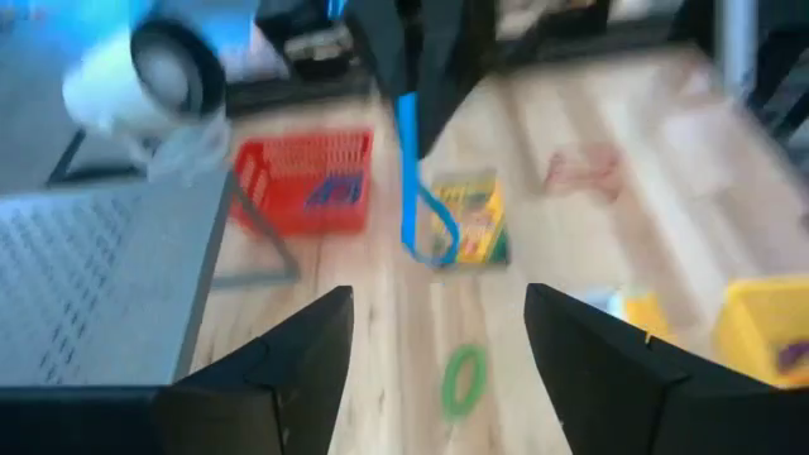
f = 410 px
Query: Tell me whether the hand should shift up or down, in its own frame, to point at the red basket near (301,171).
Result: Down.
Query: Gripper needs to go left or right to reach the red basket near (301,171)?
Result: left
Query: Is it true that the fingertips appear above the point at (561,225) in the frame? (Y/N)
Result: N.
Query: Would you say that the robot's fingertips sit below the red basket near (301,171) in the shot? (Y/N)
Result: Y.
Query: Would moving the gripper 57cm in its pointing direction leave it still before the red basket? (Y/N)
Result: N.
